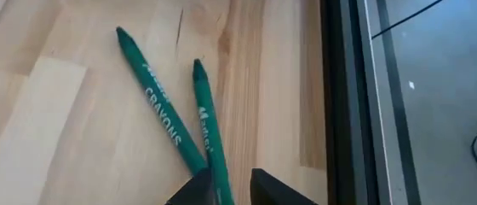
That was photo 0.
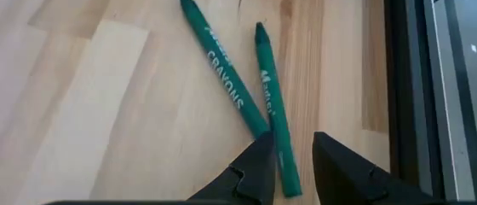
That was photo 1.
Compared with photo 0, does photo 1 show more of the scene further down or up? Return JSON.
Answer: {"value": "down"}
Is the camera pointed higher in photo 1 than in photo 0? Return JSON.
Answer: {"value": "no"}
